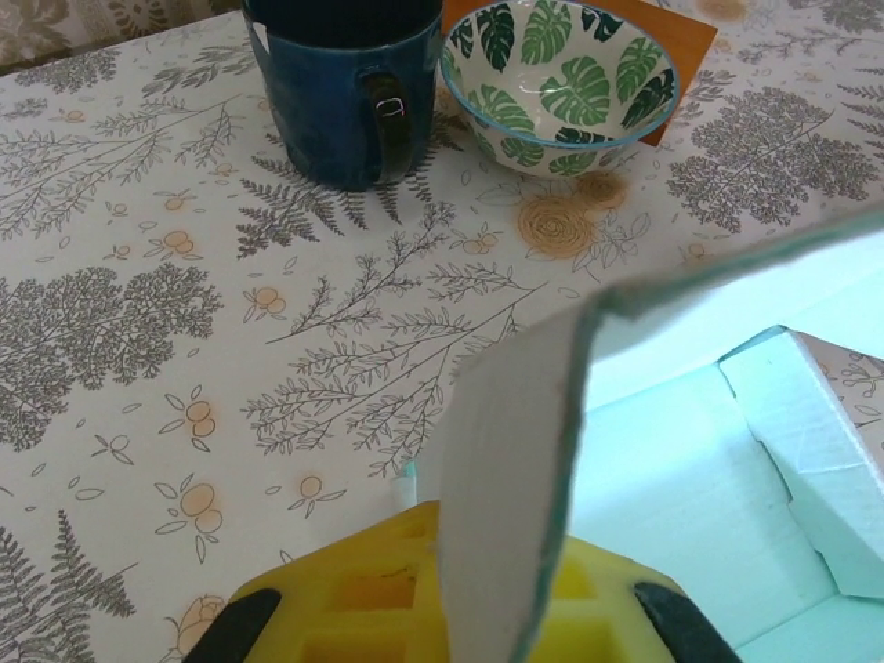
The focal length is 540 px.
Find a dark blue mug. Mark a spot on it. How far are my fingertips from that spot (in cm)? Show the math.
Where the fingertips would meet: at (457, 529), depth ~ 9.4 cm
Dark blue mug: at (348, 65), depth ~ 22.1 cm
Ahead = object depth - fingertip depth = 22.1 - 9.4 = 12.7 cm
Right of the fingertips ~ -4.2 cm
Down from the fingertips ~ -14.5 cm
Straight-line distance = sqrt(ahead**2 + right**2 + down**2) = sqrt(12.7**2 + (-4.2)**2 + (-14.5)**2) = 19.7 cm
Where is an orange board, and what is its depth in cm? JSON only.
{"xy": [683, 35], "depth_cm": 36.3}
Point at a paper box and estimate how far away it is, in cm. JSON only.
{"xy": [660, 424], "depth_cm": 21.6}
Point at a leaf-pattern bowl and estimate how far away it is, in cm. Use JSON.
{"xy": [560, 83], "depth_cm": 32.5}
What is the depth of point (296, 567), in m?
0.07
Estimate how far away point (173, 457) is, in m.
0.21
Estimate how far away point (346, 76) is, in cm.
22.5
